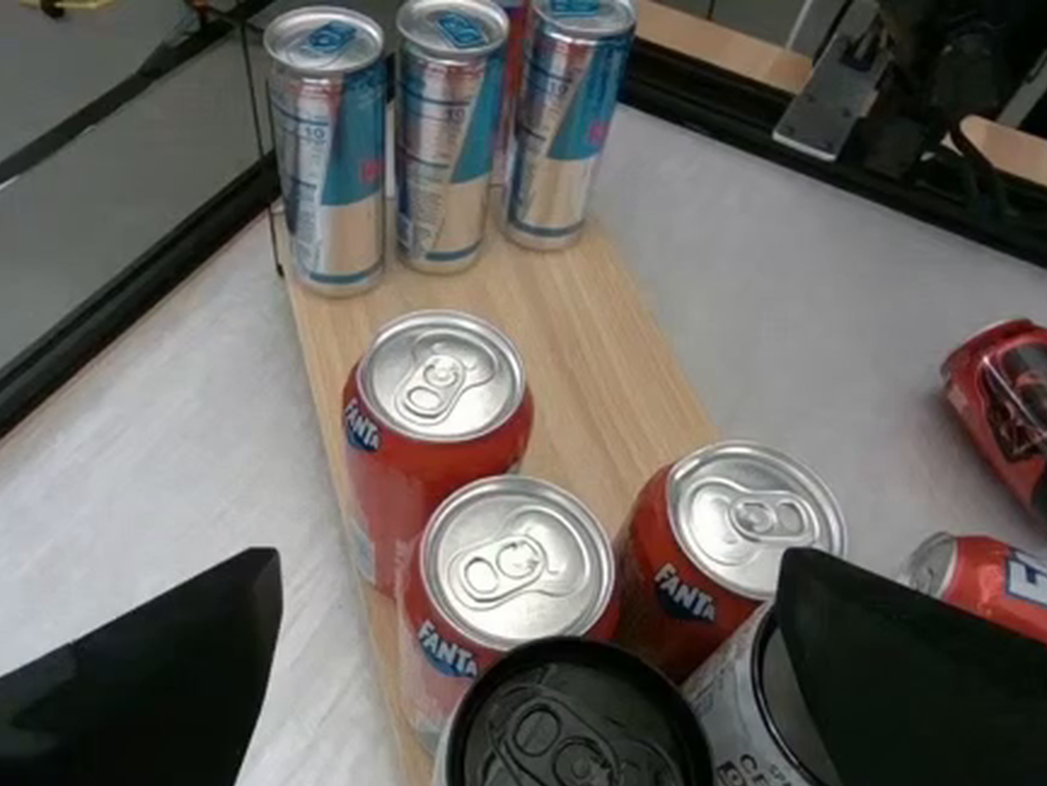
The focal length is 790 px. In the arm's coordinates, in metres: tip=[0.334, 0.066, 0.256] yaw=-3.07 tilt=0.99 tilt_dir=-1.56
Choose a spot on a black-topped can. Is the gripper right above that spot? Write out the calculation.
Black-topped can: at (579, 763)
Where the gripper would land: (474, 718)
Offset right in the picture ~ 0.022 m
Offset up in the picture ~ -0.008 m
Picture right, in the arm's axes = (cos(yaw), sin(yaw)) = (cos(-3.07), sin(-3.07)) = (-0.997, -0.072)
Picture up, in the arm's axes = (-sin(yaw), cos(yaw)) = (0.072, -0.997)
Move = offset right * picture right + offset up * picture up = 0.022 * (-0.997, -0.072) + (-0.008) * (0.072, -0.997) = (-0.023, 0.006) m
Target = tip + move = (0.334, 0.066) + (-0.023, 0.006) = (0.311, 0.072) m
Length of the move = sqrt((-0.023)**2 + 0.006**2) = 0.024 m
Lined up (within 0.02 m)? 0.024 >= 0.02, so no
